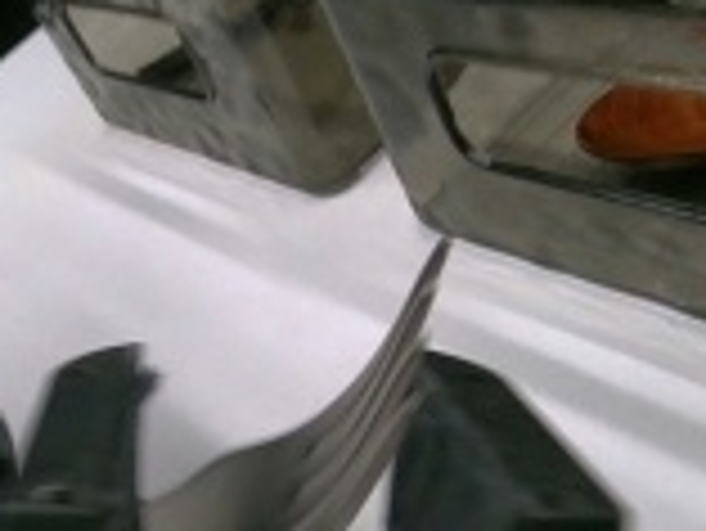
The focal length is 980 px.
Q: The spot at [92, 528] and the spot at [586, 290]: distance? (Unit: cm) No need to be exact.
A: That's roughly 18 centimetres.
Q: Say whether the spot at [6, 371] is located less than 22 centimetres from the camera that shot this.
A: no
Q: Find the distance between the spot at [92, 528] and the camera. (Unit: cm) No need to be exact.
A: About 7 centimetres.
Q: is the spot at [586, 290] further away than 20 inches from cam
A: no
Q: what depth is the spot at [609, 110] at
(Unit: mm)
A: It's about 243 millimetres away.
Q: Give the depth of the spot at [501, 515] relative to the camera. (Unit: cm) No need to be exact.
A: 8 centimetres or so.
